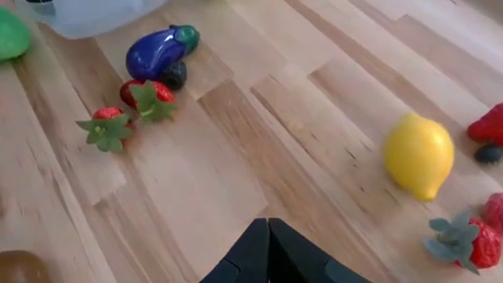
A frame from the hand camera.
Query: The yellow lemon seen at (418, 151) is the target. Which way does the strawberry seen at (109, 125) have to move in the image to reach it, right or left?
Result: right
Query: Assuming the gripper stays put, which way should the larger green fruit seen at (0, 35) be moved to align with it? Answer left or right.
Result: right
Query: Hey, the gripper's getting a bit close to the dark berry seen at (172, 77) — which way should it scoot sideways to line up?
Result: left
Query: Compared with the strawberry seen at (109, 125), is the dark berry seen at (172, 77) down or up in the picture?
Result: up
